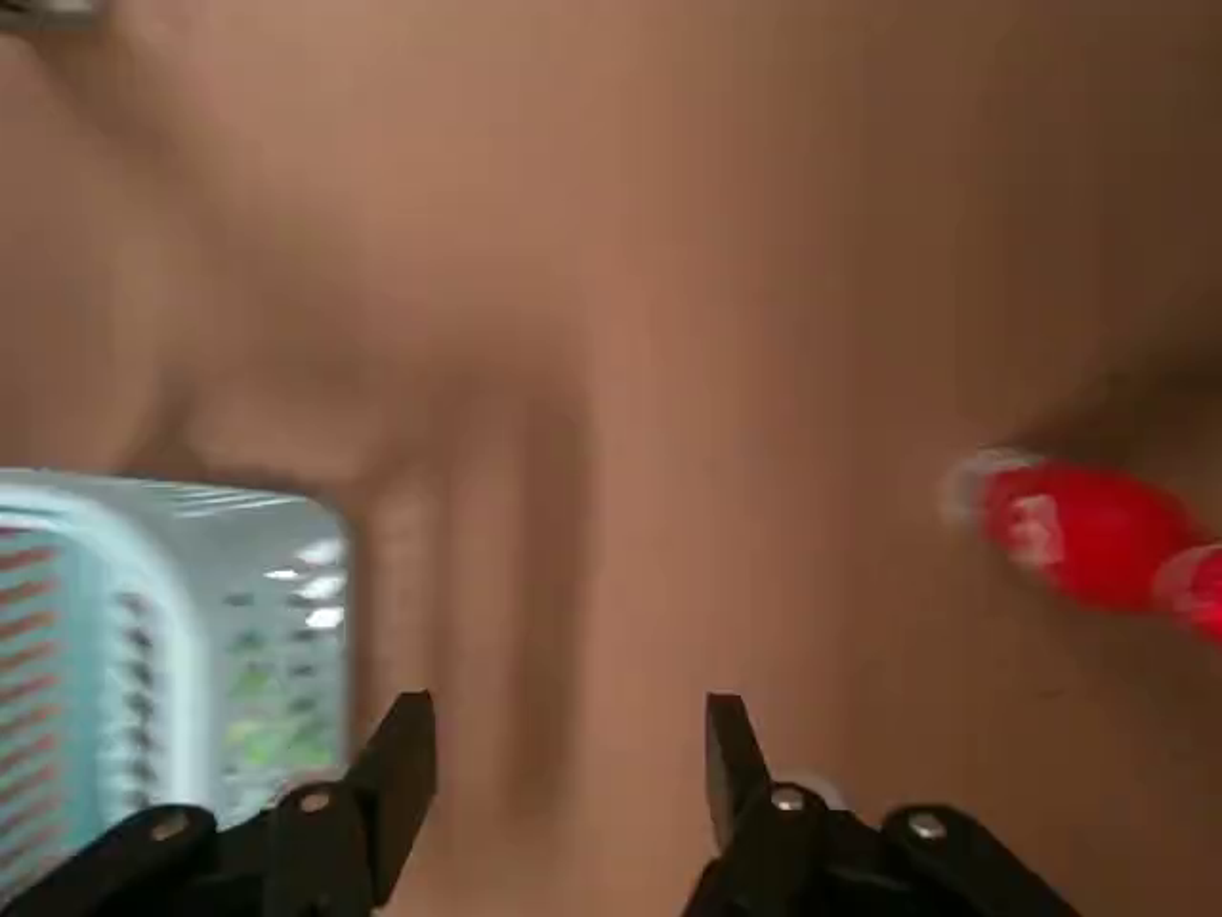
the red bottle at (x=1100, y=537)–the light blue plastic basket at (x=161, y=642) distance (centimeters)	34
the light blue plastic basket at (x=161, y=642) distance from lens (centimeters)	25
